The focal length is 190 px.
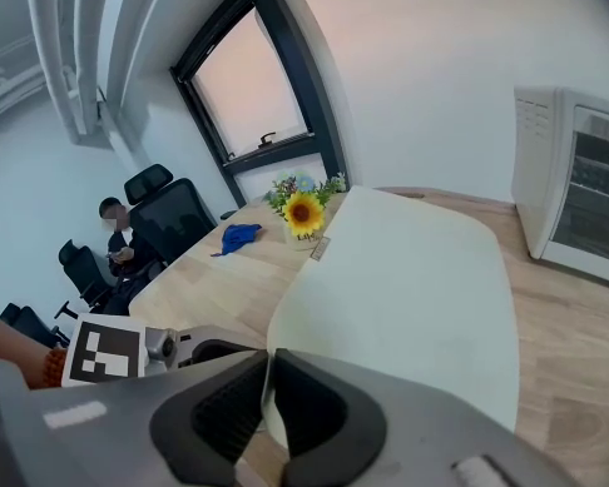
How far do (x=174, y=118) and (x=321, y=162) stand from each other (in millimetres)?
1045

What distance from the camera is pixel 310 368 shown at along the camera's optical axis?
79 millimetres

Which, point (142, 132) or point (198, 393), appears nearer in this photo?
point (198, 393)

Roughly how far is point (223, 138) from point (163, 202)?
2.042 ft

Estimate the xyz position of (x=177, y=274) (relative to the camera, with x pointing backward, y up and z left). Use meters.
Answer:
(-0.540, -0.104, 0.427)

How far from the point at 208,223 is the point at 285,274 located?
104.4cm

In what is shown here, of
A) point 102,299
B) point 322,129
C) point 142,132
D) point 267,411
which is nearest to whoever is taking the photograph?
point 267,411

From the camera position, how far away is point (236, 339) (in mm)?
191

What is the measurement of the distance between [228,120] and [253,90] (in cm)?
31.2

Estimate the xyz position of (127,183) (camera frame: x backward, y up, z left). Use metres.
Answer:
(-0.849, 0.406, 1.092)

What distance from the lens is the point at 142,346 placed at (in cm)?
10.5

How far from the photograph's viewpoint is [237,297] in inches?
14.87

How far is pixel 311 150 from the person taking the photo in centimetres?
88.5

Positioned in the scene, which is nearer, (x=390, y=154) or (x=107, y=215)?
(x=390, y=154)

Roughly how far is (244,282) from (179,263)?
376 millimetres

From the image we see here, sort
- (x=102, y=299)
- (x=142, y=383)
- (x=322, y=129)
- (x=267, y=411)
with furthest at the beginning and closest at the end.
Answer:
(x=102, y=299), (x=322, y=129), (x=267, y=411), (x=142, y=383)

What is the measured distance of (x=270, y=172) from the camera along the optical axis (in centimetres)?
114.1

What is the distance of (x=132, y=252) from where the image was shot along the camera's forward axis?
959mm

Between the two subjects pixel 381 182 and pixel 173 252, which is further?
pixel 173 252

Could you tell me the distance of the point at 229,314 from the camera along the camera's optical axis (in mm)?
341

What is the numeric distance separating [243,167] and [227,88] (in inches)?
20.16

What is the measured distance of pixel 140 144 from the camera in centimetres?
119.9

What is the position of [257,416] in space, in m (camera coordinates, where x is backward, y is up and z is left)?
(-0.077, -0.094, 0.022)
